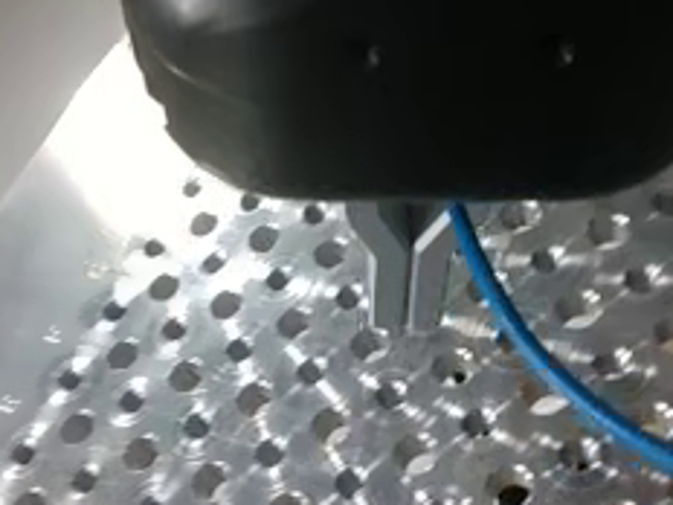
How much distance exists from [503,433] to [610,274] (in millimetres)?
41

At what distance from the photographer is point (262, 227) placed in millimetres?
223

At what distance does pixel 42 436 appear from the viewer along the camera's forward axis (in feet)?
0.683

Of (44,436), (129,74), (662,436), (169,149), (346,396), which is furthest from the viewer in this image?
(129,74)

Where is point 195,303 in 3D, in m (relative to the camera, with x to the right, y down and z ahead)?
(-0.035, 0.013, 0.216)

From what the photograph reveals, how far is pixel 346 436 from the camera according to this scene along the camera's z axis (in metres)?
0.183

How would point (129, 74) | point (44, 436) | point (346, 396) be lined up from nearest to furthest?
1. point (346, 396)
2. point (44, 436)
3. point (129, 74)

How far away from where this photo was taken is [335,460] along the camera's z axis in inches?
7.11

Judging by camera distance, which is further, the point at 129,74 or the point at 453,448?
the point at 129,74

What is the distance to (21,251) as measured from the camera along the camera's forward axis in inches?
9.77

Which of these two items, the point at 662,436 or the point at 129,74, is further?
the point at 129,74

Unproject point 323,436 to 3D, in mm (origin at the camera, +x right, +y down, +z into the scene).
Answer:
(-3, 39, 184)

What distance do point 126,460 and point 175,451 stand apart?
12 millimetres

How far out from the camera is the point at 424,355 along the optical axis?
18.7 cm

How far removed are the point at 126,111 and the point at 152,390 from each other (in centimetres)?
9.9

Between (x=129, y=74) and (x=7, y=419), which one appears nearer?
(x=7, y=419)

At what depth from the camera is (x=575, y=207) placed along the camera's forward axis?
0.643 ft

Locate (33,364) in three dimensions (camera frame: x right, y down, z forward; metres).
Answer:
(-0.077, 0.028, 0.222)

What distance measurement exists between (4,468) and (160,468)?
4.2 centimetres

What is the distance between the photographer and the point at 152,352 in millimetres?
212

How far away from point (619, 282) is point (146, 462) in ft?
0.358

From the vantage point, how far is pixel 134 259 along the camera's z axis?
232 millimetres
